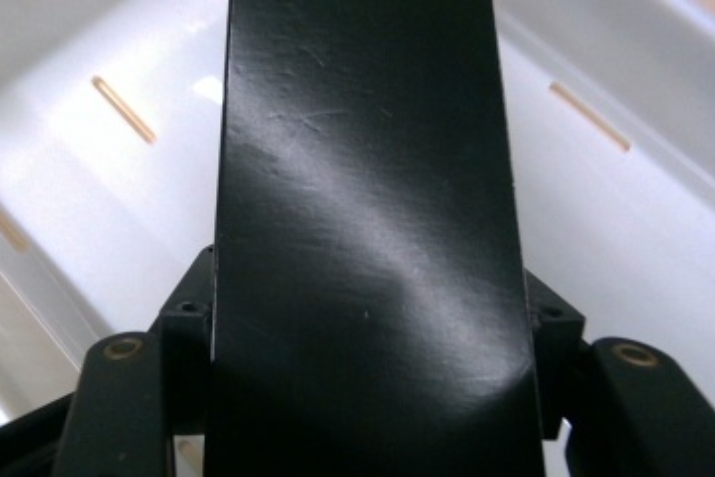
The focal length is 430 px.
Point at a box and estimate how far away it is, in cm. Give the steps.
Location: (364, 239)
Edges: (215, 238), (519, 238)
Size in pixels = 519 − 215 = 304 px
Real size ≈ 5.1 cm
Distance from the camera = focal length × real size ÷ size in pixels = 430 × 5.1 ÷ 304 = 7.2 cm
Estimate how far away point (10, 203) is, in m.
0.14
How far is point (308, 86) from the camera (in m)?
0.08
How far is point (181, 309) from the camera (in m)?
0.07
